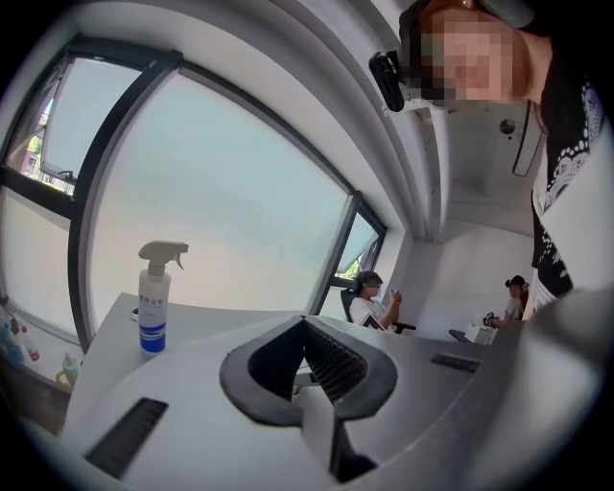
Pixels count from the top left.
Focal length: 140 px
What's nearer the camera in this picture, the spot at (190,222) or the spot at (413,160)? Tell me briefly. -> It looks like the spot at (190,222) is nearer.
What's nearer the camera in this picture, the spot at (288,233) or the spot at (397,226)? Tell me briefly. -> It looks like the spot at (288,233) is nearer.
What's nearer the camera in this picture, the spot at (251,123) or the spot at (417,267)? Tell me briefly. -> It looks like the spot at (251,123) is nearer.
I need to know if the spot at (202,323) is closer than 20 cm to the camera. Return a boolean. -> False
Judging from the image, how far is the spot at (413,160) from the spot at (190,222)? Tell me briefly. -> Close to 148.0 cm.
